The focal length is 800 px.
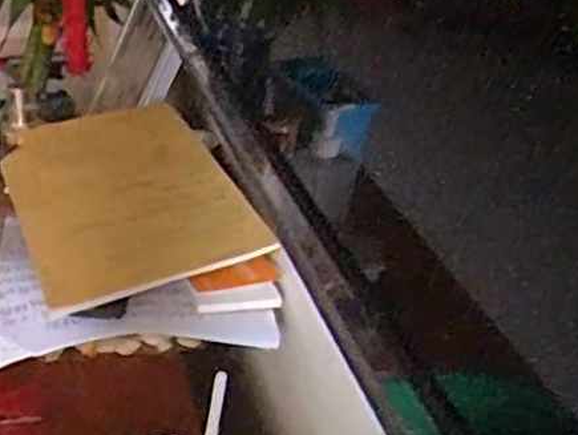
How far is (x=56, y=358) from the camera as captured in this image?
678 mm

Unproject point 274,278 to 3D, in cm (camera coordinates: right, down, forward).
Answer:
(-1.1, 4.6, 59.7)

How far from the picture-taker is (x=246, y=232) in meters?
0.583

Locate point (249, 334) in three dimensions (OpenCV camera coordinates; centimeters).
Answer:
(-2.9, 8.5, 57.6)

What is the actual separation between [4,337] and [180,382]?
0.601 feet

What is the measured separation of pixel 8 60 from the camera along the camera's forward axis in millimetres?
1803

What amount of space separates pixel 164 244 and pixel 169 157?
127 mm

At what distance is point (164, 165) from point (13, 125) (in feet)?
0.668

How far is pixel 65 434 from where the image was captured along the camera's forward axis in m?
0.609

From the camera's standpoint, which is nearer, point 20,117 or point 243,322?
point 243,322

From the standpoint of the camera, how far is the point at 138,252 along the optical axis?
571 millimetres

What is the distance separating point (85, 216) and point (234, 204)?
11.9 cm

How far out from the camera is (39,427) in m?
0.609

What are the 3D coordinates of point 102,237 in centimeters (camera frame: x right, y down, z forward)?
(-14.0, 1.5, 59.1)

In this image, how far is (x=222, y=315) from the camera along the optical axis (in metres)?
0.575

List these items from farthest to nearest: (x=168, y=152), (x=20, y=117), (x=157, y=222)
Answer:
(x=20, y=117), (x=168, y=152), (x=157, y=222)

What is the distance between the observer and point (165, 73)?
863mm

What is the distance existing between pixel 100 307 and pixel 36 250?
77 mm

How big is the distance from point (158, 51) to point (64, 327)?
39.7cm

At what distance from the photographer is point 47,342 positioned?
21.34 inches

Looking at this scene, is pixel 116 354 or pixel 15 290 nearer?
pixel 15 290

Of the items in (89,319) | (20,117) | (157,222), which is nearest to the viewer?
(89,319)
